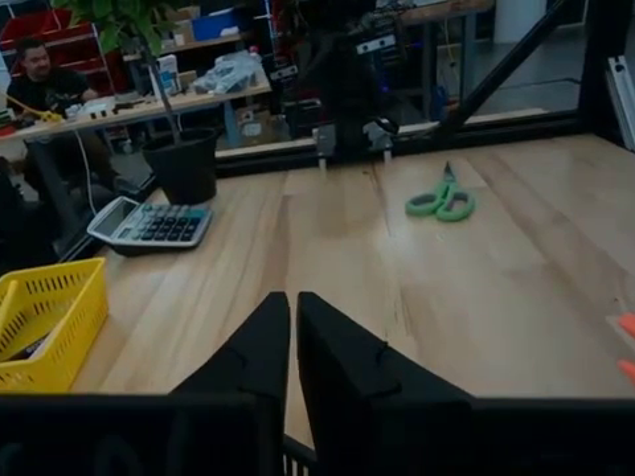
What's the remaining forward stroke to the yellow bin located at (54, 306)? Approximately 30.4 cm.
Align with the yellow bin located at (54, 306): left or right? My answer: left.
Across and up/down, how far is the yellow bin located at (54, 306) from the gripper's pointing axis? Move the gripper 22.8 cm to the left and 16.2 cm down.
